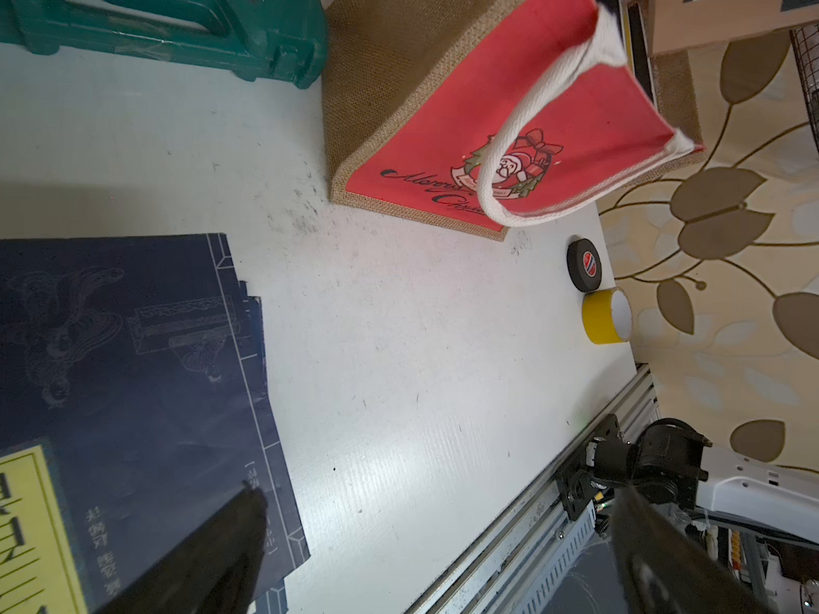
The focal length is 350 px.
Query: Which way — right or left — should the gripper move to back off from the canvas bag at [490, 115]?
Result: left
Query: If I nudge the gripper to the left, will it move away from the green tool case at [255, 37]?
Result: No
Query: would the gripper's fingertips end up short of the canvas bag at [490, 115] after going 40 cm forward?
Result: No
